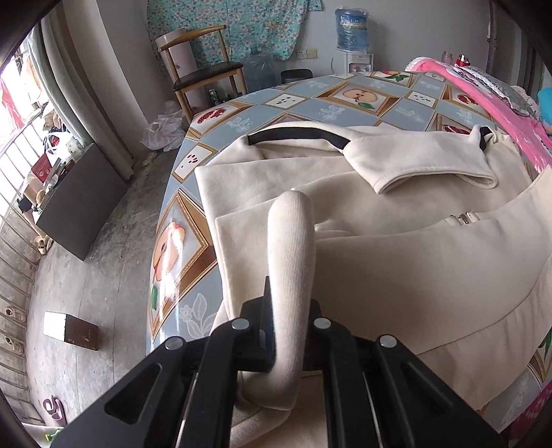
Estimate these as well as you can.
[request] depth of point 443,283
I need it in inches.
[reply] 4.1
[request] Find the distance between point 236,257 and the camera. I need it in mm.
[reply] 145
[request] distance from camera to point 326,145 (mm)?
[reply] 201
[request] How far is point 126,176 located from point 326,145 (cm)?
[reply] 139.0
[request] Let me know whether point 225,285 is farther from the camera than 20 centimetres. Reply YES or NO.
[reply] NO.
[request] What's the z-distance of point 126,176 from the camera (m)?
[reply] 1.098
